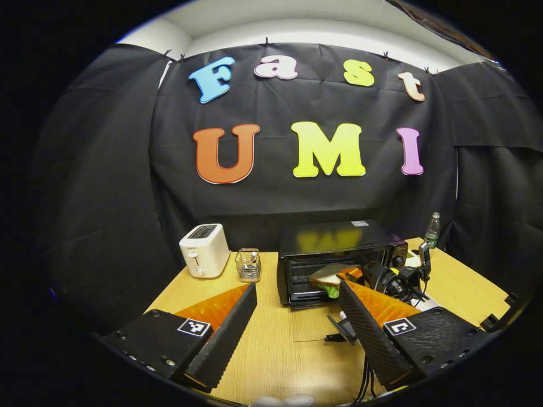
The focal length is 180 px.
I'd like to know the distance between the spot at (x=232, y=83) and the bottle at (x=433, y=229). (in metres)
Approximately 1.080 metres
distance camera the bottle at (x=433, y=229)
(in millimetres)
Approximately 425 millimetres
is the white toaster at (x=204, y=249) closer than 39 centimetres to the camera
No
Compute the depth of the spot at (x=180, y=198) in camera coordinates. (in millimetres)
Approximately 740 millimetres
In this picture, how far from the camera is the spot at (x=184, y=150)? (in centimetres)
Approximately 70.1 centimetres
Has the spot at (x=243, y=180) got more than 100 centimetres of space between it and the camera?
No
